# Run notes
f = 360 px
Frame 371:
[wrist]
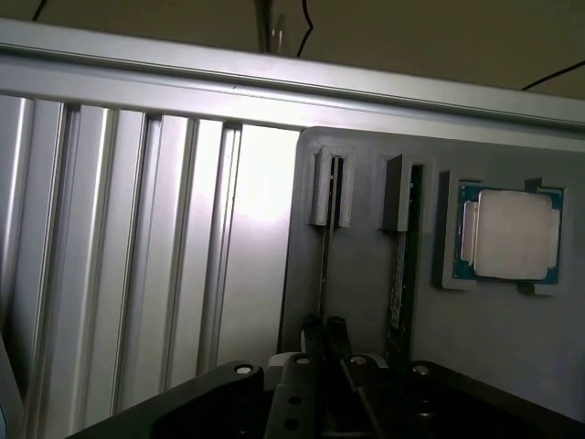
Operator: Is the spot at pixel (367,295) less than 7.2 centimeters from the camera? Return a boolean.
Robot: False
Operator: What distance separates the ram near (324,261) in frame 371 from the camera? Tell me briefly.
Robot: Roughly 17.2 centimeters.
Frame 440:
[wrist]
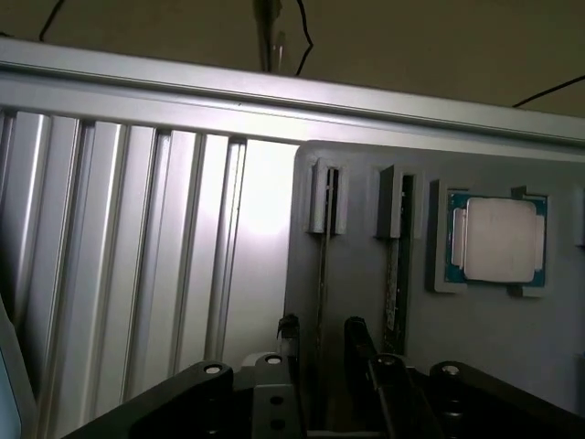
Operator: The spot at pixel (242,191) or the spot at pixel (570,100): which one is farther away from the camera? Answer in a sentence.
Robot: The spot at pixel (570,100) sits farther back.
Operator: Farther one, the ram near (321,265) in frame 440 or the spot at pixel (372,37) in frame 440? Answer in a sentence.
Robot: It would be the spot at pixel (372,37) in frame 440.
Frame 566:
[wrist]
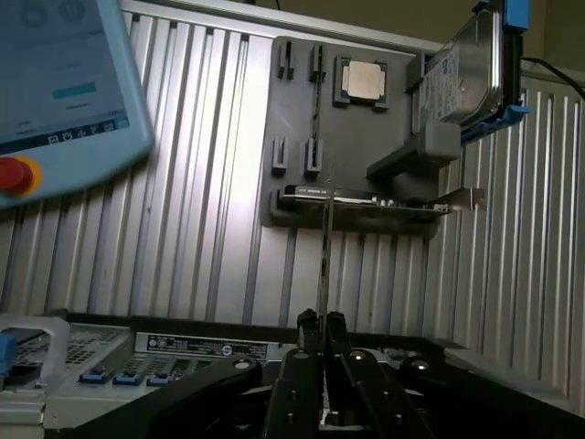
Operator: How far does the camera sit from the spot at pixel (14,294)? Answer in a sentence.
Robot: It's 34.8 centimeters away.
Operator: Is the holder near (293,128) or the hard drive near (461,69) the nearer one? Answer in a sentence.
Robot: Pretty sure it's the hard drive.
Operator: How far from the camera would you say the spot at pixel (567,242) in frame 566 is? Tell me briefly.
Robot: Close to 44.9 centimeters.
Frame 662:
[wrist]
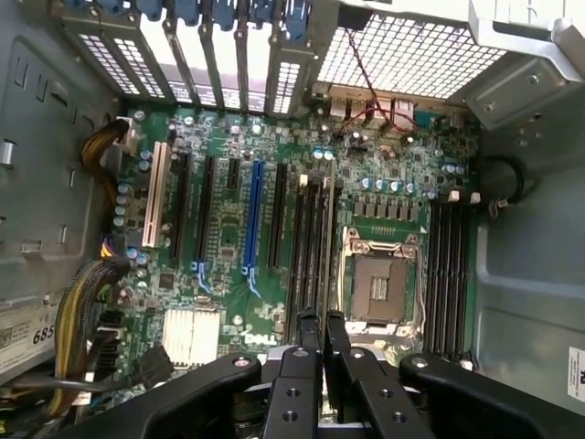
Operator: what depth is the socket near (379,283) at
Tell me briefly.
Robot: About 31.8 centimeters from the camera.
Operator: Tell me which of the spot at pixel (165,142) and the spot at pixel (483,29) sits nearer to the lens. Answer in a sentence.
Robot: That would be the spot at pixel (483,29).
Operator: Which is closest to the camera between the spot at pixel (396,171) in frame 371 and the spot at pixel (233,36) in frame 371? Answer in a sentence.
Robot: The spot at pixel (396,171) in frame 371 is closer.
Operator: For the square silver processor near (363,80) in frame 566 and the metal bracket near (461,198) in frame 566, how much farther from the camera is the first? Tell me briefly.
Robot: by 9.5 centimeters
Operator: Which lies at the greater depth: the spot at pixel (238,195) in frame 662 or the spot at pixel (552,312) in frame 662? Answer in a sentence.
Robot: The spot at pixel (238,195) in frame 662 is farther.
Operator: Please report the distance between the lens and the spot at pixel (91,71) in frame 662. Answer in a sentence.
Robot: The depth is 25.1 centimeters.
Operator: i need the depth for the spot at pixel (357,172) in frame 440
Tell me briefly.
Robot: Estimated at 19.1 centimeters.
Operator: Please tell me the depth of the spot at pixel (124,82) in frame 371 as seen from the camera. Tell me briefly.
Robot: Around 17.8 centimeters.
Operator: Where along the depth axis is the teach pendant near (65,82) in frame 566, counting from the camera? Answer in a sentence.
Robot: The camera is 34.2 centimeters from the teach pendant near (65,82) in frame 566.
